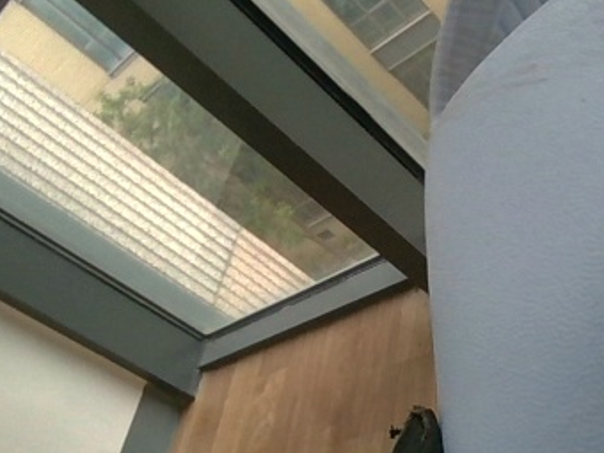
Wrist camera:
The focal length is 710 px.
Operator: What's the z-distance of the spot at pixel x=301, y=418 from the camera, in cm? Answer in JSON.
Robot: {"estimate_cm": 141.0}
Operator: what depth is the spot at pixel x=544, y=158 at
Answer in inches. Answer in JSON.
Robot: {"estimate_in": 3.0}
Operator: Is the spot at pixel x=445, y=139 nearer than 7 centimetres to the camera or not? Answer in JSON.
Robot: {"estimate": false}
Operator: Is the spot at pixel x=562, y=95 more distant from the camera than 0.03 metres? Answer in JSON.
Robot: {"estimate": true}
